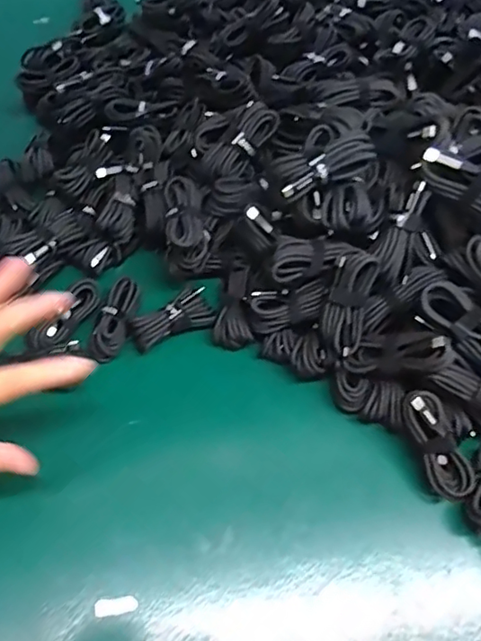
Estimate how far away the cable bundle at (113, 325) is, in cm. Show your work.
Edge pixels: (130, 278), (99, 362)
Actual span ~ 7.9 cm
Span in pixels = sqrt((130 - 99)**2 + (362 - 278)**2) = 90 px
Focal length ~ 550 px
Depth = focal length * actual span / span in pixels = 550 * 7.9 / 90 = 48.3 cm
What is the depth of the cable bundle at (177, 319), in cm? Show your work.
Edge pixels: (133, 341), (210, 302)
Actual span ~ 7.5 cm
Span in pixels = sqrt((210 - 133)**2 + (341 - 302)**2) = 86 px
Depth = focal length * actual span / span in pixels = 550 * 7.5 / 86 = 48.0 cm
